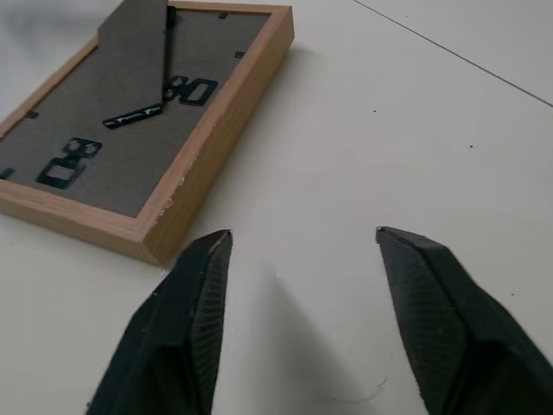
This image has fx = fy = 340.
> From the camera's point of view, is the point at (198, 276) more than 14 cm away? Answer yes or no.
no
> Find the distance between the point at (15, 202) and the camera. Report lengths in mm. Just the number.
143
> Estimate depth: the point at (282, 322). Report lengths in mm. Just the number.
117
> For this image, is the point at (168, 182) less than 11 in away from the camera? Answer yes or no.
yes
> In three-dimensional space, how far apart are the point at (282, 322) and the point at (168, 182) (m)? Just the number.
0.069
